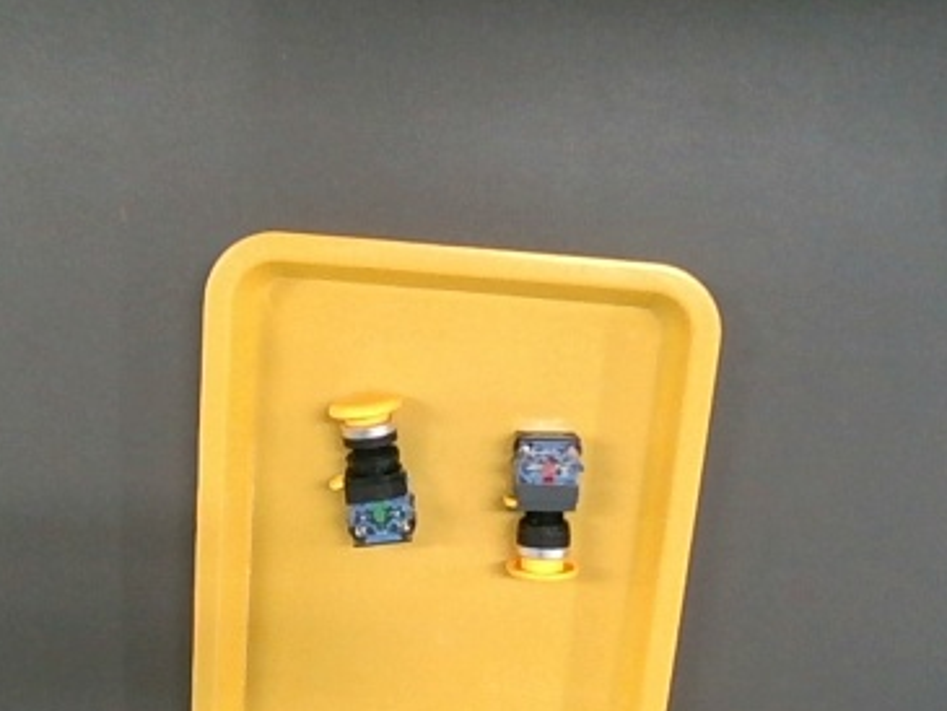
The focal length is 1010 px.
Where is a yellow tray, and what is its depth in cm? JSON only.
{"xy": [400, 688], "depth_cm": 58.9}
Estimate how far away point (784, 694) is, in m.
0.583
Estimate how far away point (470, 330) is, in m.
0.542
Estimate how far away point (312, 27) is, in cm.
51.3
